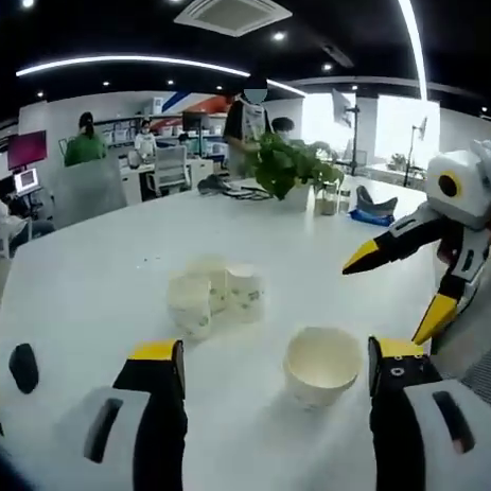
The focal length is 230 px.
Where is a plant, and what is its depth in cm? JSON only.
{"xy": [283, 167], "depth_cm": 74.7}
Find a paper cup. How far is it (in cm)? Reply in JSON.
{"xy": [189, 290], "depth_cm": 27.9}
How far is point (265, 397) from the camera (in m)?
0.220
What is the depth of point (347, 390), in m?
0.224
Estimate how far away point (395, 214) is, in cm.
91.9
